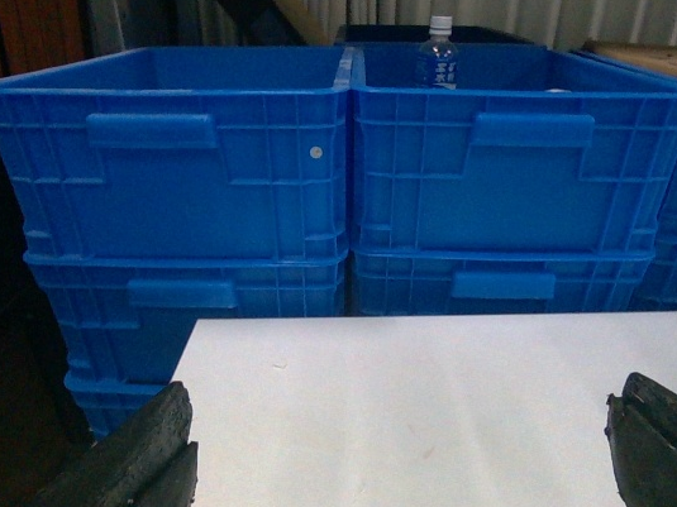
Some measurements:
end effector advance needed to reach the crate at (x=167, y=153) = 36 cm.
required lateral move for the crate at (x=167, y=153) = Left.
gripper advance to level with the blue box at (x=392, y=283) = 39 cm.
